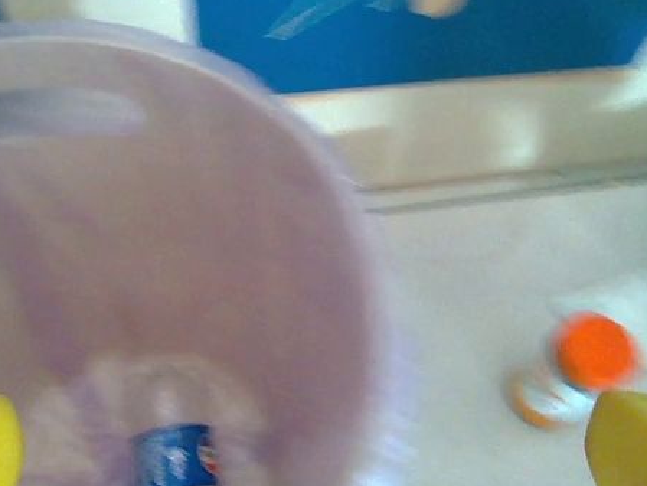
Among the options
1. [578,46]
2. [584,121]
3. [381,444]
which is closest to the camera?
[381,444]

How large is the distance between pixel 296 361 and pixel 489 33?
1.045ft

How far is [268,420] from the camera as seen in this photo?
426 mm

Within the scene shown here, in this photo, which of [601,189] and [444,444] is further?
[601,189]

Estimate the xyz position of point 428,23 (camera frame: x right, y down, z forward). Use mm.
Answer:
(83, -174, 446)

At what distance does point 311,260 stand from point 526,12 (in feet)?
1.106

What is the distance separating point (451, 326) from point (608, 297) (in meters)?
0.157

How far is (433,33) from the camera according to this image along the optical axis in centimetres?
45.5

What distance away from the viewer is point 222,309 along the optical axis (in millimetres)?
383

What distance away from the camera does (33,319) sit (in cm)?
37.4

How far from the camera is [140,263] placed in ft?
1.179

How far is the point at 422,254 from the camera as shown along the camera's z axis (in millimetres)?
557

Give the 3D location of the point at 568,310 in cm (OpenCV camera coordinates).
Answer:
(22.4, 6.2, 53.5)

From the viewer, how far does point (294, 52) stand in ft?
1.443

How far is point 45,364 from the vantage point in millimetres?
413

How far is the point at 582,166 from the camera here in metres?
0.663

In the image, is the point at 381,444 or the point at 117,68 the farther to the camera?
the point at 117,68

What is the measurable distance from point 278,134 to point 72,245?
0.183 meters

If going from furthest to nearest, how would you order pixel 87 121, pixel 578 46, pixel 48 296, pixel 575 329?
pixel 578 46
pixel 575 329
pixel 48 296
pixel 87 121

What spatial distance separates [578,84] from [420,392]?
1.076 ft

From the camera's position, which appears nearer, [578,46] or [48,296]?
[48,296]

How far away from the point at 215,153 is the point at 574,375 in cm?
28.9

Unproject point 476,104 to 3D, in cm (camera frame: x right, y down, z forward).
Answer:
(14.4, -13.2, 53.9)
